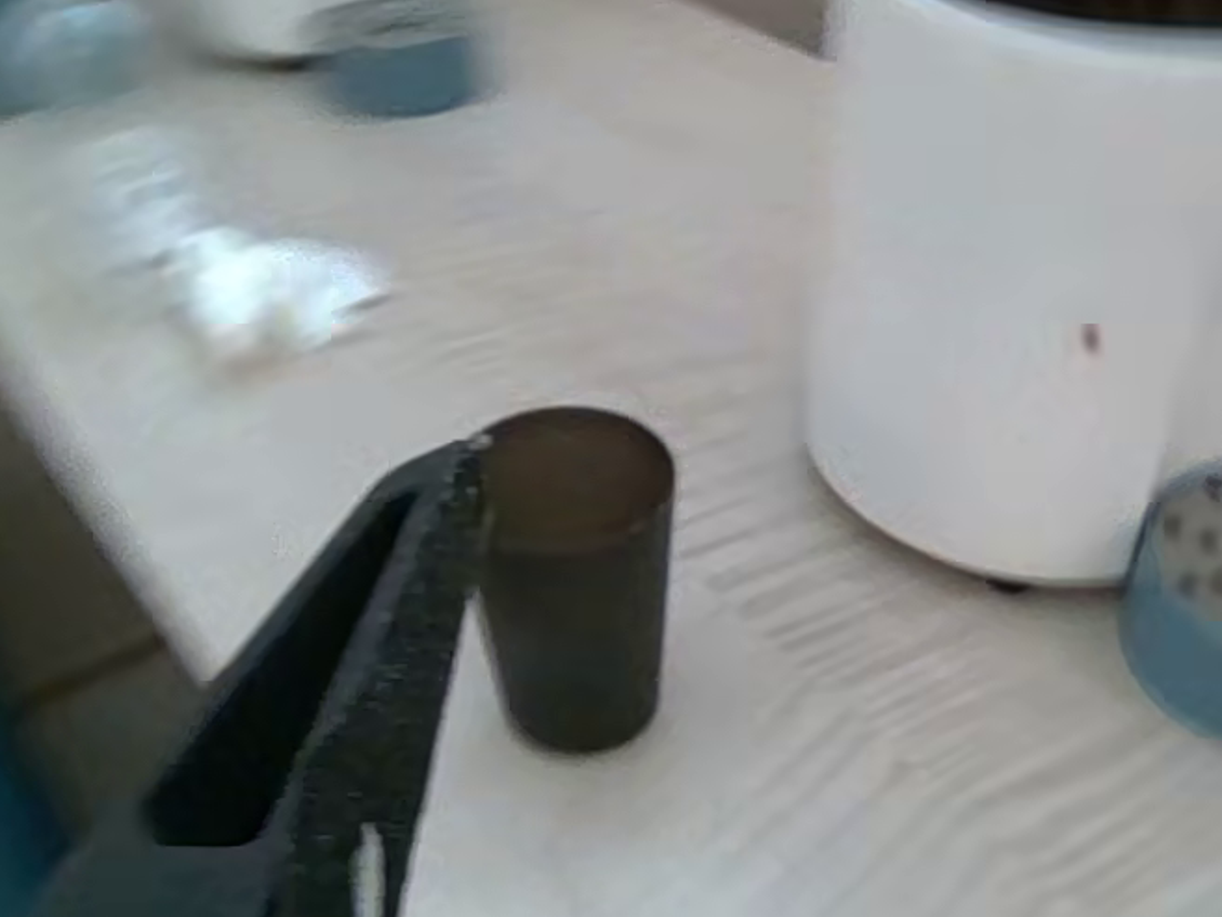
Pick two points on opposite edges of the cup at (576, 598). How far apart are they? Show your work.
True size ≈ 13.3 cm
Edge pixels: (572, 752), (581, 408)
Size in pixels = √((581 - 572)² + (752 - 408)²) = 344 px
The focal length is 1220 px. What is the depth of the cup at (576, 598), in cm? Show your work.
Distance = focal length · true size / size in pixels = 1220 · 13.3 / 344 = 47.2 cm
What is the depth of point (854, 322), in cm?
53.3
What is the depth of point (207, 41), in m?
1.06
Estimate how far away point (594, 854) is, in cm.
44.5
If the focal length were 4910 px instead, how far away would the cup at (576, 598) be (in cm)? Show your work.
Distance = focal length · true size / size in pixels = 4910 · 13.3 / 344 = 189.8 cm
